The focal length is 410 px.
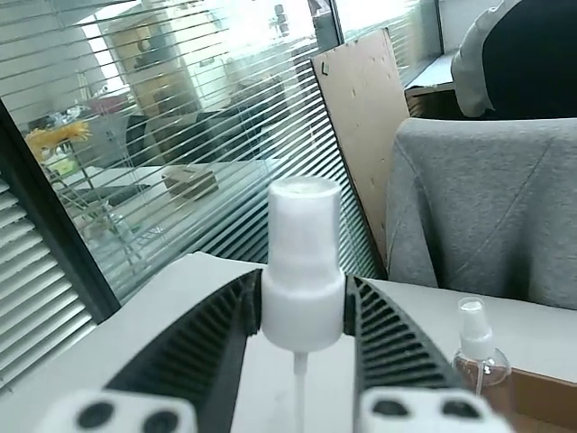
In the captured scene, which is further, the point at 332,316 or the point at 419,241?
the point at 419,241

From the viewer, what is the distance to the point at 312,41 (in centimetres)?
122.1

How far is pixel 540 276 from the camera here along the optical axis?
1.549ft

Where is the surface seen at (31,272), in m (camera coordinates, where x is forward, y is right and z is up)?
(0.656, -0.426, -0.090)

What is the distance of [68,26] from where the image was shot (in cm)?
71.5

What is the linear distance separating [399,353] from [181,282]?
2.281 ft

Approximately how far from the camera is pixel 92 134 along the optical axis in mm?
759

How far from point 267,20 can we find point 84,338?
2.860ft

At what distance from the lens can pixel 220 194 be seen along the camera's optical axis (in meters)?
0.992

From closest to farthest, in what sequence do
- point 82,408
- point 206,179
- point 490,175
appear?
point 82,408 < point 490,175 < point 206,179

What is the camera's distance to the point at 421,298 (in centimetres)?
53.1

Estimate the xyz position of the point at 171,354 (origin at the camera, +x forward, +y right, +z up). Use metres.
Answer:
(0.092, -0.028, -0.031)

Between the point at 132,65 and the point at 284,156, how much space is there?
1.558ft

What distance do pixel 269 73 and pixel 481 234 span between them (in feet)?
2.548

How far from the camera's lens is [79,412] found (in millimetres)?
72

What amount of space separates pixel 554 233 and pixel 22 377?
0.774 m

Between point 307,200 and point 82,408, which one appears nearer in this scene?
point 82,408

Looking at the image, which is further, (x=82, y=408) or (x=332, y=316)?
(x=332, y=316)

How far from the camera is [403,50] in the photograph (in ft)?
5.417

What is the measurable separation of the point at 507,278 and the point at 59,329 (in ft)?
2.271

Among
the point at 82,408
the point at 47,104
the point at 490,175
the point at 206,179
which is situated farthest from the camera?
the point at 206,179

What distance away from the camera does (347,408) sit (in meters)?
0.426

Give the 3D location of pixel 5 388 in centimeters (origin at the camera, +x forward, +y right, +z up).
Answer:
(62.2, -44.8, -26.5)
